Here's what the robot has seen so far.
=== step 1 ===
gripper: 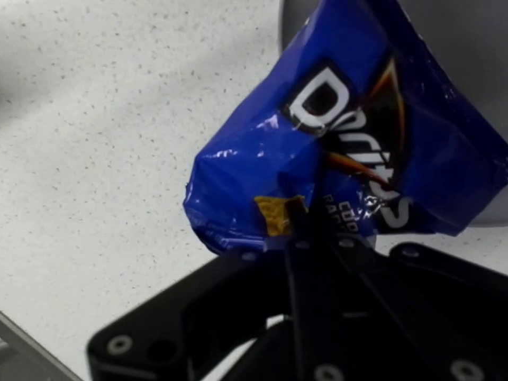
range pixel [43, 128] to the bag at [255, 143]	21.6 centimetres
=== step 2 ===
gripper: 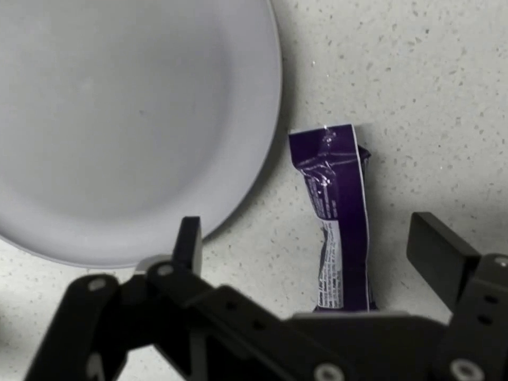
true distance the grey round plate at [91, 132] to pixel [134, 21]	8.1 centimetres
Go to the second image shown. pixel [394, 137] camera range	26.2 centimetres
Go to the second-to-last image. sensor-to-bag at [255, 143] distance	13.9 centimetres
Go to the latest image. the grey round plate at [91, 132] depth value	26.6 centimetres
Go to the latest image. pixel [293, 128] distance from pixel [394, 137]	6.7 centimetres
